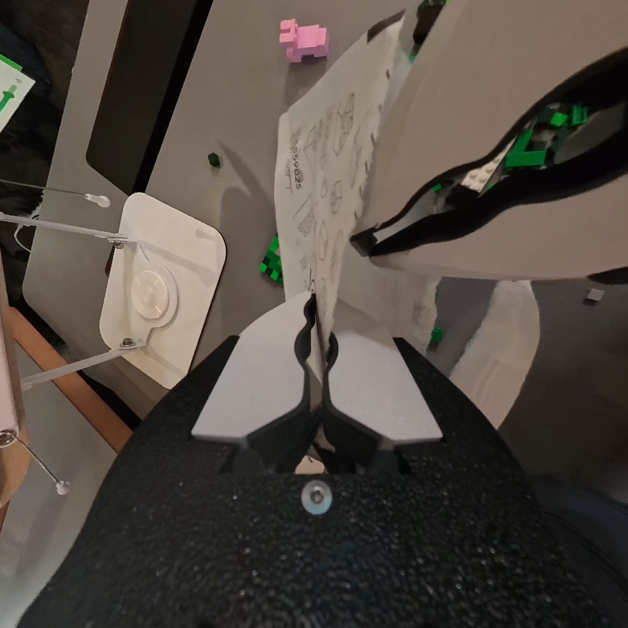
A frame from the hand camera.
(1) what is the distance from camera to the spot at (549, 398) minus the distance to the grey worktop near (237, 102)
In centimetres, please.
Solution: -5.6
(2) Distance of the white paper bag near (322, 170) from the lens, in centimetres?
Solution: 9.8
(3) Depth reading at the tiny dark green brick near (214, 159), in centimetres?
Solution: 28.5
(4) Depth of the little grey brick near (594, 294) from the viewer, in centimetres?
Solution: 19.8
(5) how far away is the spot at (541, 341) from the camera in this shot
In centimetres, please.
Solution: 21.6
